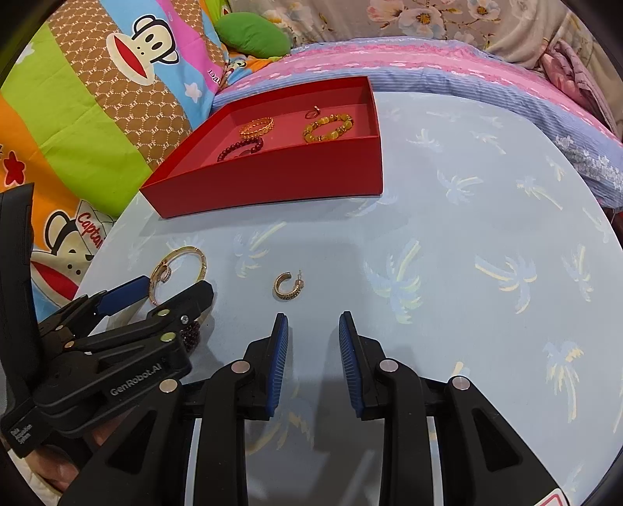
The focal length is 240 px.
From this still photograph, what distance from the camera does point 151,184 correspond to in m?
0.19

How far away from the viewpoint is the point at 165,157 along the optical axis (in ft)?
1.23

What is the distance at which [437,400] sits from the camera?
0.211 feet

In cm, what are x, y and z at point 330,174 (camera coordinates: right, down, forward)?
(1.3, -6.4, 16.9)

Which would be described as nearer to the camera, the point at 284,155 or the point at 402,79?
the point at 284,155

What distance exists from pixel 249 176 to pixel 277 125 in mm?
195

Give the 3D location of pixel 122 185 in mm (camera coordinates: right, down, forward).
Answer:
(-328, -133, 306)

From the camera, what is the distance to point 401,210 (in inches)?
6.61

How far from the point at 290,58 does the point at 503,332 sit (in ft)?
3.27

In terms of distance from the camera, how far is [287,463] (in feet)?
0.30

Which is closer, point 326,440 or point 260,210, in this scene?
point 326,440

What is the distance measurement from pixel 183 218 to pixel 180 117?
0.32m

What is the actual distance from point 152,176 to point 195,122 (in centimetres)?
30.9

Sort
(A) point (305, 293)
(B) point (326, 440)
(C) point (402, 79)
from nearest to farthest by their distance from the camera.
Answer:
(B) point (326, 440)
(A) point (305, 293)
(C) point (402, 79)

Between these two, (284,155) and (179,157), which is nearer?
(284,155)

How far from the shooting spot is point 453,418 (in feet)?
0.17

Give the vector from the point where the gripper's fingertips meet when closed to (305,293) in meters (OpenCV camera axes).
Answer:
(-0.006, -0.017, 0.018)

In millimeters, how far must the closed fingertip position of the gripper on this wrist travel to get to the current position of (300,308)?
17

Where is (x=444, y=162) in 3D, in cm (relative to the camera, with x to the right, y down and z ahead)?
(12.5, -9.4, 19.0)

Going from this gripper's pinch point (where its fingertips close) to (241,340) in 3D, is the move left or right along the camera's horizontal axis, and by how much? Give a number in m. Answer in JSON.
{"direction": "left", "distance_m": 0.044}

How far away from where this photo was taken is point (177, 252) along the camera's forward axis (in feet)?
0.65

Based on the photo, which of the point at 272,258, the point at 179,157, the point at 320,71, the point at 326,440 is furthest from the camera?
the point at 320,71

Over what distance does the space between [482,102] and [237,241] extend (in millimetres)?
463

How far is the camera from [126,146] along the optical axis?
0.30 metres

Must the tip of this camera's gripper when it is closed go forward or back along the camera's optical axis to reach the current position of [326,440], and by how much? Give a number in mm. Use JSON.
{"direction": "back", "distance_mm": 34}

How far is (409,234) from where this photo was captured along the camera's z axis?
15.4cm

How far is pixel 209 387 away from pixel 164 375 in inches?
1.46
